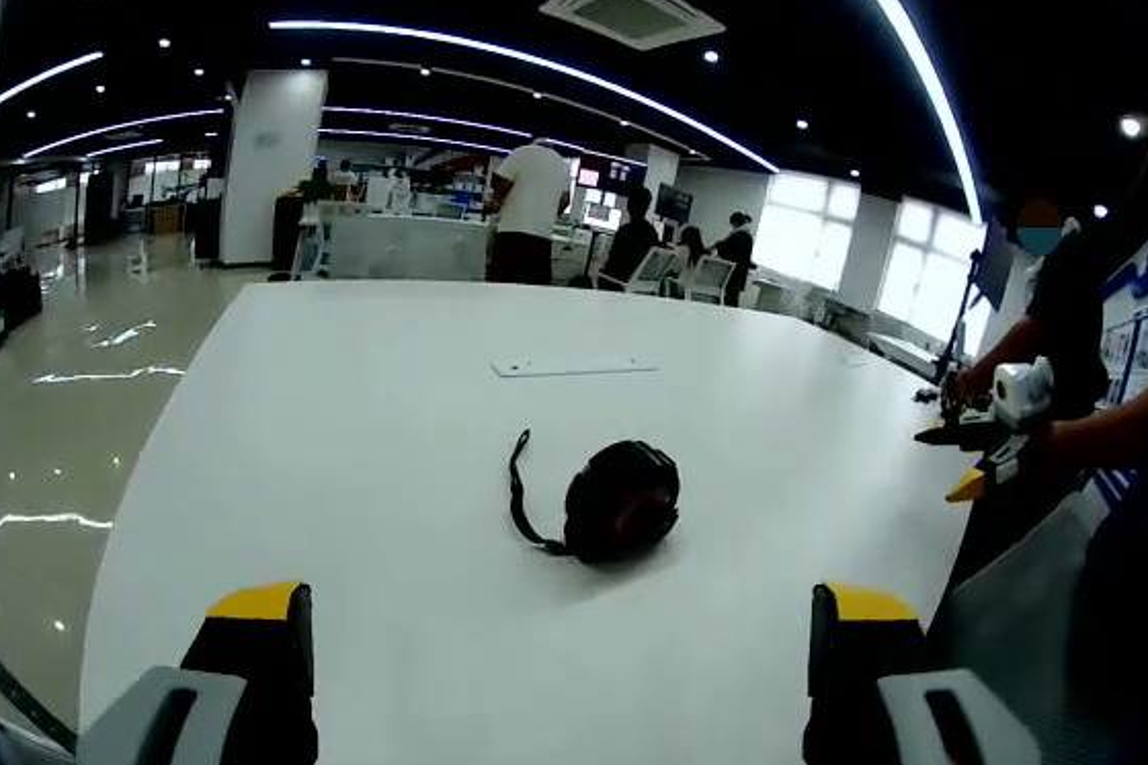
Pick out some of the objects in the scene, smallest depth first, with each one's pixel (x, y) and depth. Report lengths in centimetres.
1. black tape measure: [624, 499]; 28.7 cm
2. white office chair: [646, 277]; 327.7 cm
3. computer monitor: [603, 218]; 387.2 cm
4. white office chair: [708, 282]; 392.6 cm
5. computer monitor: [673, 204]; 454.8 cm

